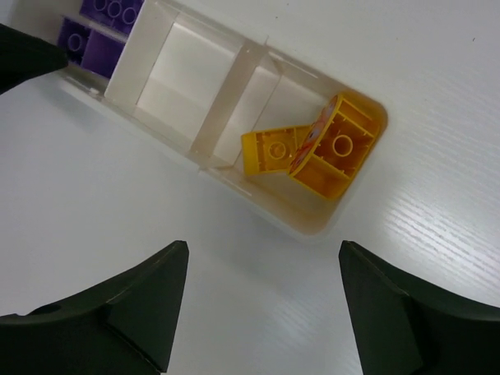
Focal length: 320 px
Q: lateral offset of the purple curved lego at <118, 14> from the end effector's fingertips.
Answer:
0.119m to the left
How far is it, along the gripper's heading, from the fingertips to the purple curved lego at <118, 14>?
Answer:
0.207m
